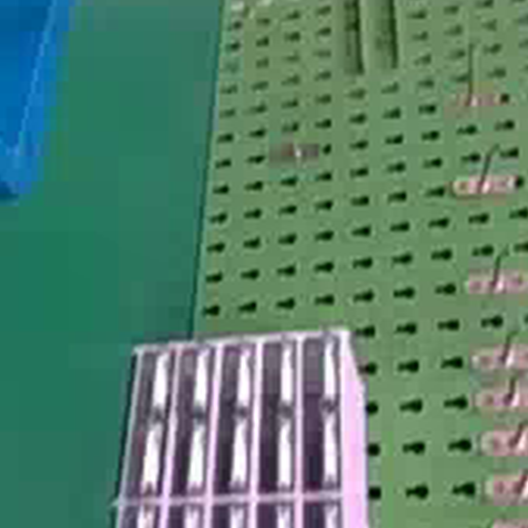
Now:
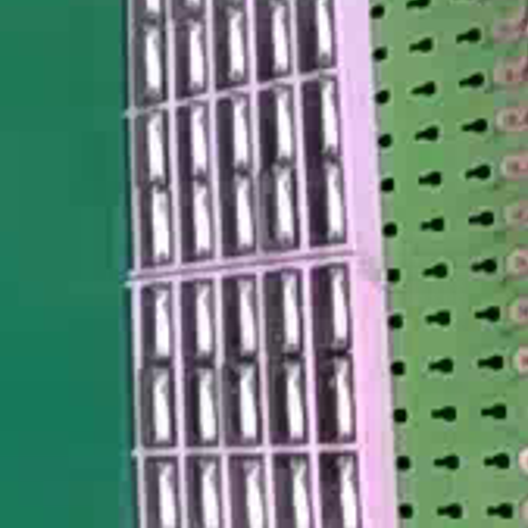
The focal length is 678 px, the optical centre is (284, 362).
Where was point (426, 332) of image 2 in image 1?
out of view
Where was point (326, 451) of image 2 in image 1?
out of view
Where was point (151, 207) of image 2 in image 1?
out of view
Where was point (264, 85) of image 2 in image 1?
[264, 498]
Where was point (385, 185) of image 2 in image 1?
out of view
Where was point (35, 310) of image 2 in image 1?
out of view
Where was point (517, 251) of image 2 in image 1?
out of view
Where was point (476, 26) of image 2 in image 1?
[467, 437]
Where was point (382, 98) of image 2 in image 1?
[374, 494]
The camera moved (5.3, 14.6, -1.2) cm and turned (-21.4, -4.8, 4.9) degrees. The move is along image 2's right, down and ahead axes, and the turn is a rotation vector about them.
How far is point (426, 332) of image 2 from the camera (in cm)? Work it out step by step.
In image 1: out of view, so can't triangulate
Estimated depth ≈ 70.9 cm
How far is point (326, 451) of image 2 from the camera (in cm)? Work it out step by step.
In image 1: out of view, so can't triangulate
Estimated depth ≈ 57.8 cm
